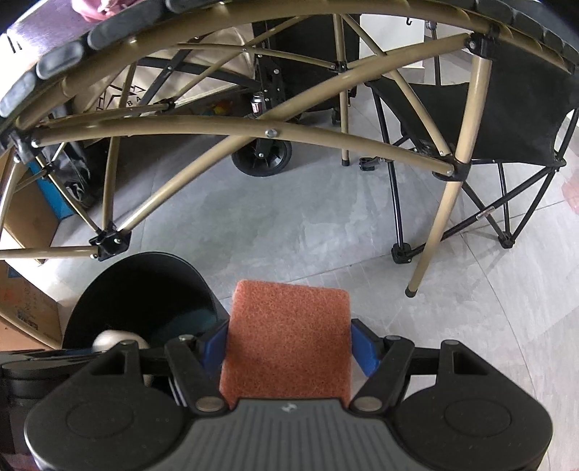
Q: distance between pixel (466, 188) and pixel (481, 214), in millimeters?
77 mm
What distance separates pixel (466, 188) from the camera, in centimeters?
38 cm
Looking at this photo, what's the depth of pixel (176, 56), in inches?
17 in
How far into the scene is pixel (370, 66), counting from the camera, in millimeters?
159 mm
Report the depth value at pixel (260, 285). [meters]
0.14 m
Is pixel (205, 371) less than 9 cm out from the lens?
Yep
